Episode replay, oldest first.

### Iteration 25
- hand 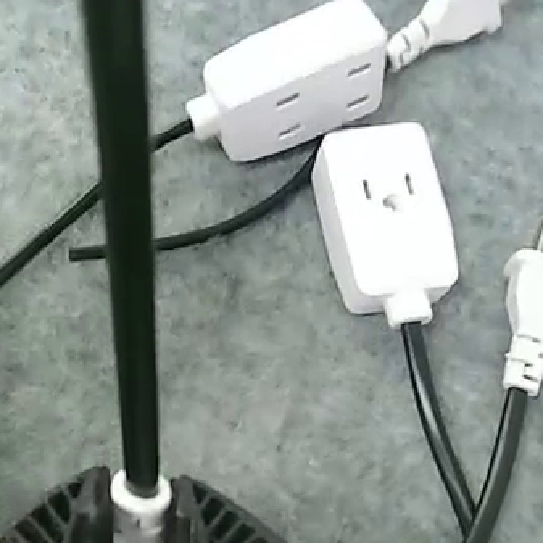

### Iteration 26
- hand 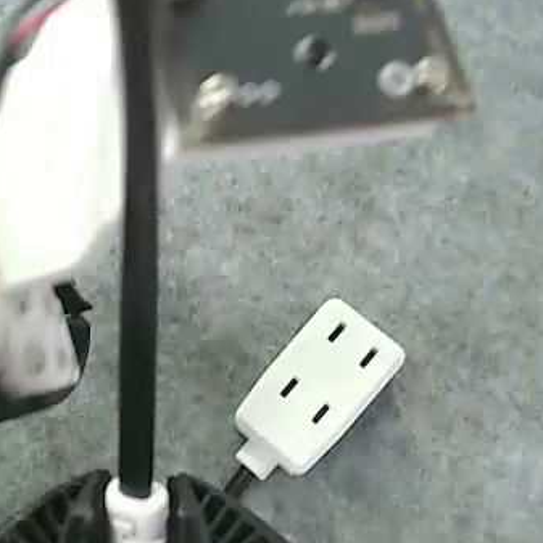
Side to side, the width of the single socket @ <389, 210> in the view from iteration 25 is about 3.3 centimetres.
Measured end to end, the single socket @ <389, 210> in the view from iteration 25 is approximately 5.7 centimetres.
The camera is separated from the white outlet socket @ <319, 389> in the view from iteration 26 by 22.4 centimetres.
